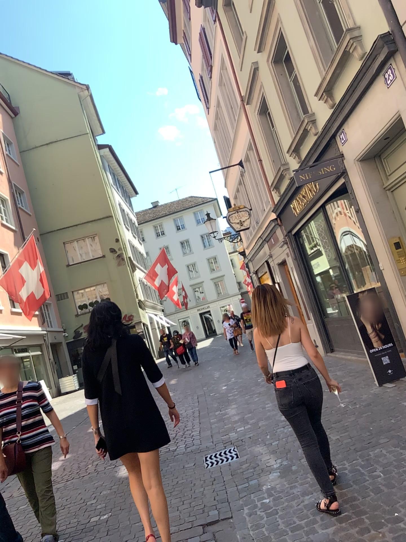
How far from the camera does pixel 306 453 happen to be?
3066mm

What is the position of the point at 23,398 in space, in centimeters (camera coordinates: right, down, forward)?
(-149, 106, 374)

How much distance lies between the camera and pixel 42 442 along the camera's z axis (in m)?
3.70

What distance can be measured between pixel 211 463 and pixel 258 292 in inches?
87.3

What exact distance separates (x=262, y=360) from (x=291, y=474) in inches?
46.8

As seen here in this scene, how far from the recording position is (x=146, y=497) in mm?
3010

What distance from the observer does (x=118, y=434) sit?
9.41 ft

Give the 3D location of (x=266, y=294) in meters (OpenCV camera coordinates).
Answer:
(0.45, 0.18, 3.23)

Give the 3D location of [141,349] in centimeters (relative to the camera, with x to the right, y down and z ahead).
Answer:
(-42, 55, 310)

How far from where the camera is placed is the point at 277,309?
3.20 m

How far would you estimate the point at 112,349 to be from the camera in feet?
9.66

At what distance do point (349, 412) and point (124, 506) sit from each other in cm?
248

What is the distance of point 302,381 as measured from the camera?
309 centimetres

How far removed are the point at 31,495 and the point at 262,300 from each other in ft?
8.25

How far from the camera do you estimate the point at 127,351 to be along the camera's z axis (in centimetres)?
298

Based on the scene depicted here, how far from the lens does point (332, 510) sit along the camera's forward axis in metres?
2.88

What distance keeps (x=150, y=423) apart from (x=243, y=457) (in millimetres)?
1976
